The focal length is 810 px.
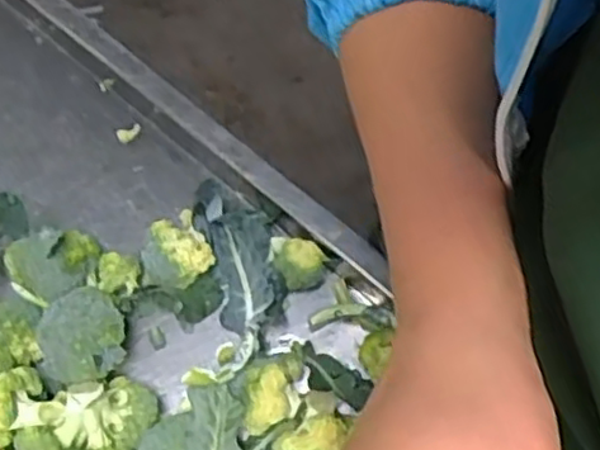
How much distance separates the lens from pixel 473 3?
33.4 centimetres

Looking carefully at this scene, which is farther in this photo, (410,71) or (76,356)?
(76,356)

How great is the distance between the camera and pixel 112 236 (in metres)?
0.62

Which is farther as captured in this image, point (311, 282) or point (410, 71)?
point (311, 282)

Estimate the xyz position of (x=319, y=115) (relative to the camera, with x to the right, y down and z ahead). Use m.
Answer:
(0.034, -0.200, 1.517)

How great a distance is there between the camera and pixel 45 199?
634 mm

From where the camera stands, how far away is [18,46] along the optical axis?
2.237 ft

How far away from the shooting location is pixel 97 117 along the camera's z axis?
0.65m

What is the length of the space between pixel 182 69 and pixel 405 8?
1.28m

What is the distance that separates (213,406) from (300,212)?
0.16m

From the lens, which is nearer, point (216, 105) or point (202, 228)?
point (202, 228)

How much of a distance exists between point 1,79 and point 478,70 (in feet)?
1.52

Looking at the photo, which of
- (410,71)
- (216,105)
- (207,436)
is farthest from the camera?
(216,105)

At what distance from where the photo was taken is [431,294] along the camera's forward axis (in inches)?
11.21

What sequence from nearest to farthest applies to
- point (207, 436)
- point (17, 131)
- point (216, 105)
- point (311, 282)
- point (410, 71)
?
point (410, 71)
point (207, 436)
point (311, 282)
point (17, 131)
point (216, 105)

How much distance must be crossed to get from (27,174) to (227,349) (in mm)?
217

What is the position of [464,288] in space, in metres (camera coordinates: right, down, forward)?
(0.057, 0.022, 0.284)

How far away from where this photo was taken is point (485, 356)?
26.6cm

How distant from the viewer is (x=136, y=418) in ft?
1.75

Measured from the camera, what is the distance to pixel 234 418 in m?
0.53

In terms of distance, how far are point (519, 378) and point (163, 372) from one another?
37.2 cm

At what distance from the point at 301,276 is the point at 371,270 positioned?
0.165ft

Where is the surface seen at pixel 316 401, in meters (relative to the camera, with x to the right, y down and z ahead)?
(0.011, 0.120, 0.548)
